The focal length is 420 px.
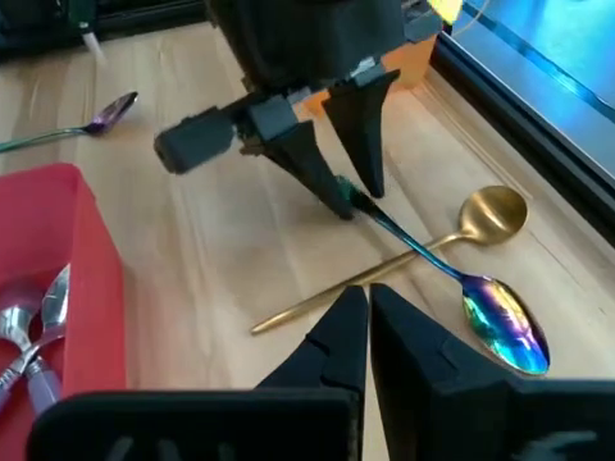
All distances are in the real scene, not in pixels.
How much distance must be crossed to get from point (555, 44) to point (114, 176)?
247.1 cm

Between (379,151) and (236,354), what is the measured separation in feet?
0.482

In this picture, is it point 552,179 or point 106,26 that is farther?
point 106,26

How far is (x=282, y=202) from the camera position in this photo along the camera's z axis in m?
0.286

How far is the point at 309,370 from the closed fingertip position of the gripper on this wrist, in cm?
4.9

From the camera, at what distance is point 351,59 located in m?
0.176

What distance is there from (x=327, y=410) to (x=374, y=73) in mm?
235

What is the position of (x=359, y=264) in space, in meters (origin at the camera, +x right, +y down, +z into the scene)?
(0.031, 0.020, 0.247)

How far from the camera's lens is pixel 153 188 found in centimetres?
30.6

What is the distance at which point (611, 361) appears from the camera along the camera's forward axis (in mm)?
196

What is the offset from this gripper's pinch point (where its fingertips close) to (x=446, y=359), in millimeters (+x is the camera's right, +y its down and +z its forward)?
(6, 2, -44)

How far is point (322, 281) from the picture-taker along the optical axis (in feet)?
0.795

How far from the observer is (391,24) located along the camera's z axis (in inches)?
7.03

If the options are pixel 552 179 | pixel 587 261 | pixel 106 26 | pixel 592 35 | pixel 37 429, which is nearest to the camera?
pixel 37 429

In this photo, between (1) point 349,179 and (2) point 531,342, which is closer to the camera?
(2) point 531,342

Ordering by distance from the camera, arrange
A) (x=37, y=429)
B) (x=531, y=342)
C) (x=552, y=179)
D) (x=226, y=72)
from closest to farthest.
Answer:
1. (x=37, y=429)
2. (x=531, y=342)
3. (x=552, y=179)
4. (x=226, y=72)

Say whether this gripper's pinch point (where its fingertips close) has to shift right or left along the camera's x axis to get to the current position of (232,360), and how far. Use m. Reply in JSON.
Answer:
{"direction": "left", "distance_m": 0.054}

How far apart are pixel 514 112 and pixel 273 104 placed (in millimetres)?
196

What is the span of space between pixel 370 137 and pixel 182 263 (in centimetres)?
13.9

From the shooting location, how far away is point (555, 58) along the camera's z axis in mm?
2019

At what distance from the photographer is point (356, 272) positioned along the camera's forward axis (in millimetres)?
244

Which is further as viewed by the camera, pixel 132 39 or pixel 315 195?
pixel 132 39

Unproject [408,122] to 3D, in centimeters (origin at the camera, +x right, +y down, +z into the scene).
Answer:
(8.1, -8.7, 33.2)

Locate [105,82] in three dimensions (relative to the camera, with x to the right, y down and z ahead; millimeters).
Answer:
(-196, -144, 412)

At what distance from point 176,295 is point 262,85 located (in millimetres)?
128

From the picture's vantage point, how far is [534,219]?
0.845 feet

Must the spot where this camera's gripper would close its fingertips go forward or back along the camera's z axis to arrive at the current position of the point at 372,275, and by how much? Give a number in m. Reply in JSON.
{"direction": "forward", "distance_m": 0.132}
